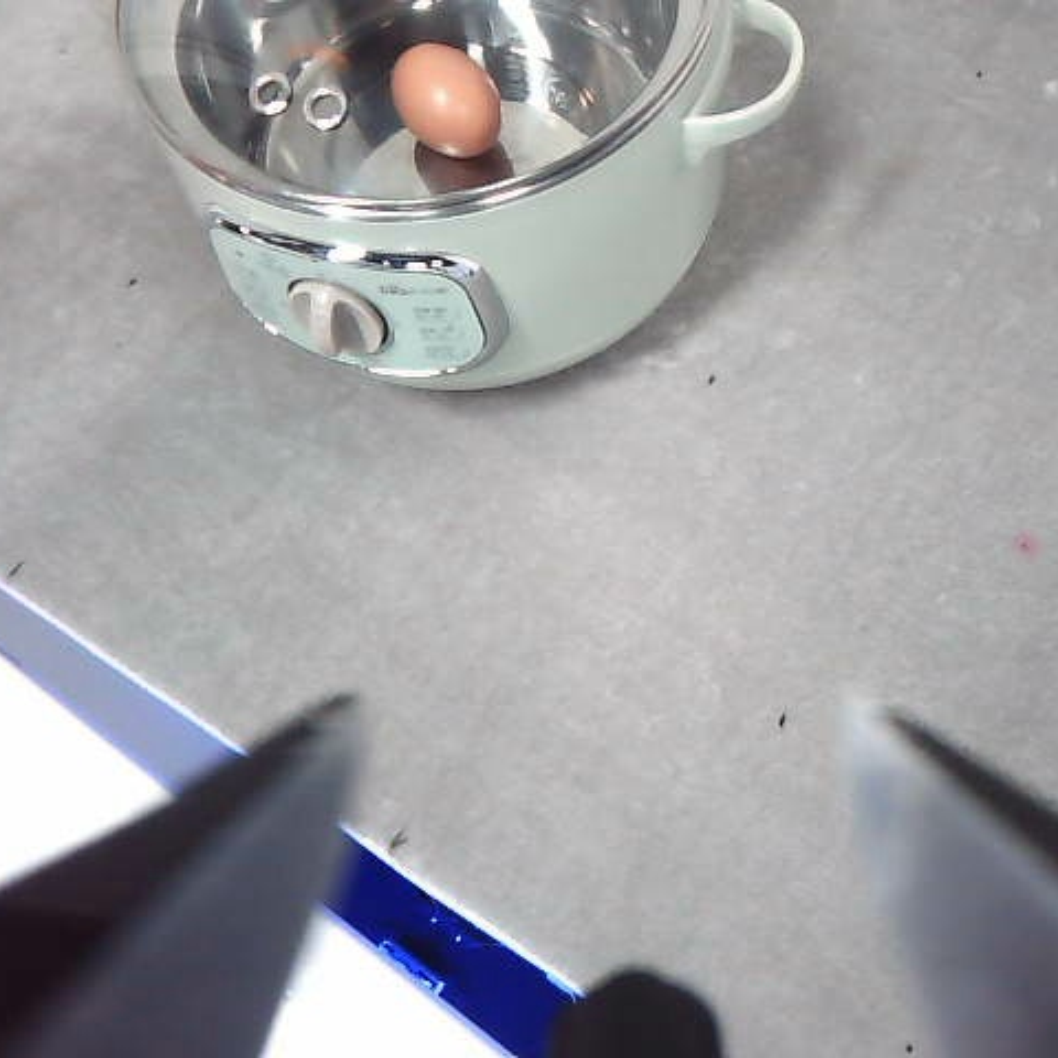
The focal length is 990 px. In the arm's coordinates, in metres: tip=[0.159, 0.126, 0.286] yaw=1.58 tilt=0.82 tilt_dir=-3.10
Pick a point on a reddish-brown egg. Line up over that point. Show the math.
Reddish-brown egg: at (446, 100)
Spot straight below the gripper: (636, 903)
Offset right in the picture ~ -0.083 m
Offset up in the picture ~ 0.313 m
Picture right, in the arm's axes = (cos(yaw), sin(yaw)) = (cos(1.58), sin(1.58)) = (-0.009, 1.000)
Picture up, in the arm's axes = (-sin(yaw), cos(yaw)) = (-1.000, -0.009)
Move = offset right * picture right + offset up * picture up = -0.083 * (-0.009, 1.000) + 0.313 * (-1.000, -0.009) = (-0.312, -0.086) m
Goal = tip + move = (0.159, 0.126) + (-0.312, -0.086) = (-0.153, 0.040) m
Length of the move = sqrt((-0.312)**2 + (-0.086)**2) = 0.324 m
Already lined up (within 0.02 m)? 0.324 >= 0.02, so no
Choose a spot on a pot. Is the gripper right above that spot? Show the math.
Pot: at (499, 245)
Spot straight below the gripper: (636, 903)
Offset right in the picture ~ -0.052 m
Offset up in the picture ~ 0.217 m
Picture right, in the arm's axes = (cos(yaw), sin(yaw)) = (cos(1.58), sin(1.58)) = (-0.009, 1.000)
Picture up, in the arm's axes = (-sin(yaw), cos(yaw)) = (-1.000, -0.009)
Move = offset right * picture right + offset up * picture up = -0.052 * (-0.009, 1.000) + 0.217 * (-1.000, -0.009) = (-0.217, -0.054) m
Goal = tip + move = (0.159, 0.126) + (-0.217, -0.054) = (-0.058, 0.072) m
Length of the move = sqrt((-0.217)**2 + (-0.054)**2) = 0.224 m
Lined up (within 0.02 m)? 0.224 >= 0.02, so no
